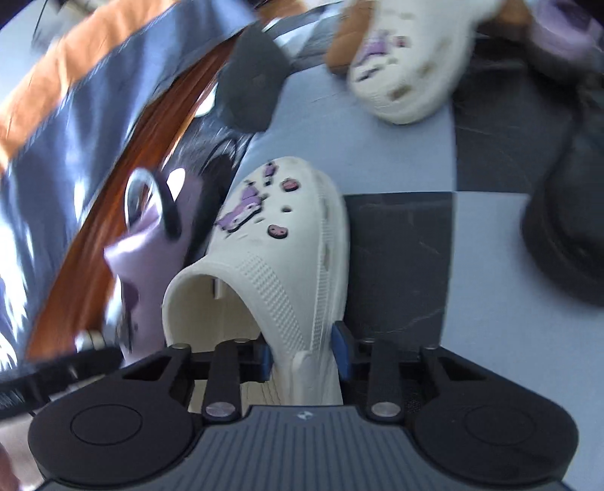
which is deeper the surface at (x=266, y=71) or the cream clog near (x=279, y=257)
The surface at (x=266, y=71).
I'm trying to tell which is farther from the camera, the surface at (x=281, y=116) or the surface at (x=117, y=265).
The surface at (x=281, y=116).
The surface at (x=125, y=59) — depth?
16.4 in.
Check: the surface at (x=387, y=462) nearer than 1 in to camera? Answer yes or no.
No.
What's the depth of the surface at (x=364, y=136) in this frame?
10.5 in.
